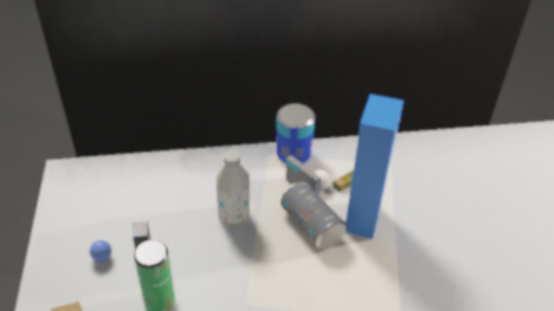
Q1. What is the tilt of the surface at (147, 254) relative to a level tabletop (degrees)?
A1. 0 degrees

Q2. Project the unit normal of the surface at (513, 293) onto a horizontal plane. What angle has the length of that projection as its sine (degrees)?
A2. 0 degrees

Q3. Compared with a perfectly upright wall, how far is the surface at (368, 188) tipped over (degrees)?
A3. 0 degrees

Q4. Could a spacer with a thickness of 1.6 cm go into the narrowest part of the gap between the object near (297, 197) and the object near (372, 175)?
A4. nope

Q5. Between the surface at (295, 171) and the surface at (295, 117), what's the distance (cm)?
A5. 10.9 cm

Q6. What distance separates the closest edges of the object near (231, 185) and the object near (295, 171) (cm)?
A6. 11.1 cm

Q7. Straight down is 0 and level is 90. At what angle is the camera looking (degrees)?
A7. 48 degrees

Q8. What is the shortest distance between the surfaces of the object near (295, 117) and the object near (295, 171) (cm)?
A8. 3.2 cm

